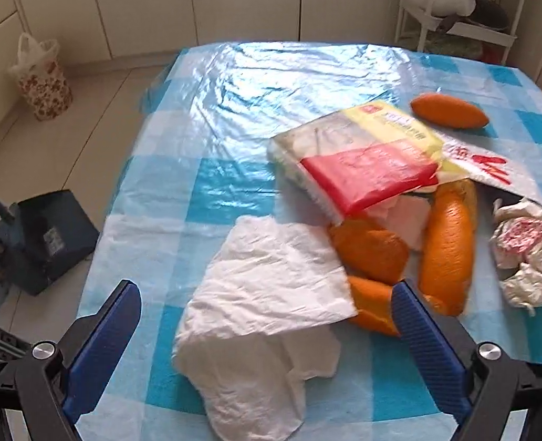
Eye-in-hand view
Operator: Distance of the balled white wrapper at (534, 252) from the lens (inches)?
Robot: ~5.9 in
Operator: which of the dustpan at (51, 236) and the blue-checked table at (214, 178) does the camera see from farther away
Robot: The dustpan
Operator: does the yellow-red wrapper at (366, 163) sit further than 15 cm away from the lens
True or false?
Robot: True
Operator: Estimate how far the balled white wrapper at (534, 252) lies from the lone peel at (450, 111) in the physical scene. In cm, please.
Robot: ~15.9 cm
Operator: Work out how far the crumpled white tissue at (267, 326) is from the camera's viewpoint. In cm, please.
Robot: ~13.5 cm
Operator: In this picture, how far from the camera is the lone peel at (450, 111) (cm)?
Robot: ~25.3 cm
